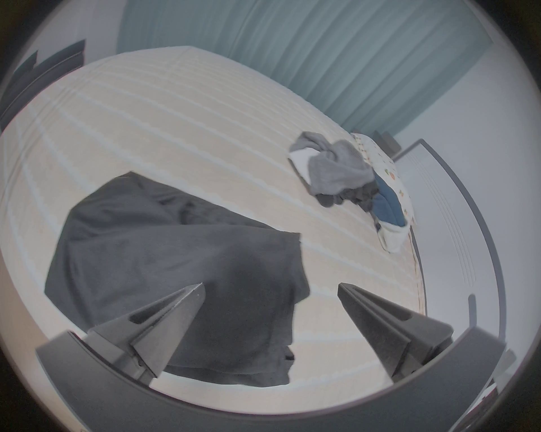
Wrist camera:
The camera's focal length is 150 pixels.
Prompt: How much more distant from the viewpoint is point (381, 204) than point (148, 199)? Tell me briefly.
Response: The depth gap between point (148, 199) and the farther point (381, 204) is 26 cm.

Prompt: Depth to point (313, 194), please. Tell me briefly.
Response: Relative to the camera, point (313, 194) sits at a depth of 32 cm.

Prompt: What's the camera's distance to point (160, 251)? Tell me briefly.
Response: The depth of point (160, 251) is 13 cm.

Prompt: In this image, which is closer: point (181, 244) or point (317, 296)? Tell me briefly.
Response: Comparing how far point (181, 244) and point (317, 296) are from the camera, the nearer is point (181, 244).

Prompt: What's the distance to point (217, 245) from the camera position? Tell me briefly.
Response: The camera is separated from point (217, 245) by 17 cm.

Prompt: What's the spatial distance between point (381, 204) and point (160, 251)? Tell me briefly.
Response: Measured point to point, point (381, 204) and point (160, 251) are 56 cm apart.

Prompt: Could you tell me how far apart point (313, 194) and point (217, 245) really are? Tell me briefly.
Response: Going straight from point (313, 194) to point (217, 245) covers 24 cm.

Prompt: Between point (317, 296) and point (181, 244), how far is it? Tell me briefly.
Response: The direct distance between point (181, 244) and point (317, 296) works out to 22 cm.

